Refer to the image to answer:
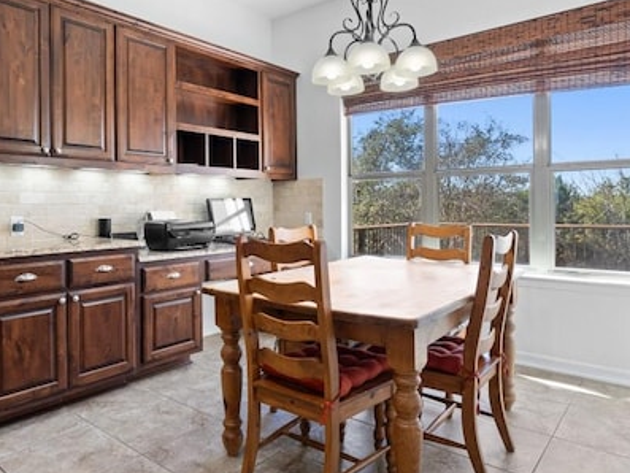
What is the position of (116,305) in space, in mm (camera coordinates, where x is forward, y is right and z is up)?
(2884, -1230, -423)

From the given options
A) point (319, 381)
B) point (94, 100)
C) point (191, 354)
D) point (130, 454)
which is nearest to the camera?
point (319, 381)

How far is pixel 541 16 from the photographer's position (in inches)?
132

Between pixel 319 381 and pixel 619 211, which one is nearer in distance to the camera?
pixel 319 381

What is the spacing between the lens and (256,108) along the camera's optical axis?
4.28 meters

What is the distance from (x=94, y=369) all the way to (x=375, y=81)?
3051 millimetres

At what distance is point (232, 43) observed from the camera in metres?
4.35

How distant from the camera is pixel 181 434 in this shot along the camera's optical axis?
7.94 ft

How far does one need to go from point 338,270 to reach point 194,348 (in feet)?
4.55

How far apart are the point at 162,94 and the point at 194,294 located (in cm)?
148

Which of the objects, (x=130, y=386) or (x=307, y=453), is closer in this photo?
(x=307, y=453)

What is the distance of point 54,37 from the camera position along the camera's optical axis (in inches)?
107

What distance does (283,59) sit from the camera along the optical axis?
4.72 metres

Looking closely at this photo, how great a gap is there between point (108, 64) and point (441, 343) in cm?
265

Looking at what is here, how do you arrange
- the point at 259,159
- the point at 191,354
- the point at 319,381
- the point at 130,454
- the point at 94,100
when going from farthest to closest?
the point at 259,159 > the point at 191,354 > the point at 94,100 > the point at 130,454 > the point at 319,381

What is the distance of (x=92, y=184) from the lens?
3.34 m

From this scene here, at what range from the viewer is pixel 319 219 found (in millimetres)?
4568

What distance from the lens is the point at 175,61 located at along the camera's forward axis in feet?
11.6

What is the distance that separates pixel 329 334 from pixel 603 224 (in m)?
2.61

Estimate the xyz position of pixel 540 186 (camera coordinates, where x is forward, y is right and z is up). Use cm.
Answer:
(359, 161, 37)

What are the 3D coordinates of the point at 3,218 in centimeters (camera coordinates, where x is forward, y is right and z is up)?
(285, -196, 11)

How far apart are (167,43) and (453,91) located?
7.32ft

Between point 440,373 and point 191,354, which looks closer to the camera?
point 440,373
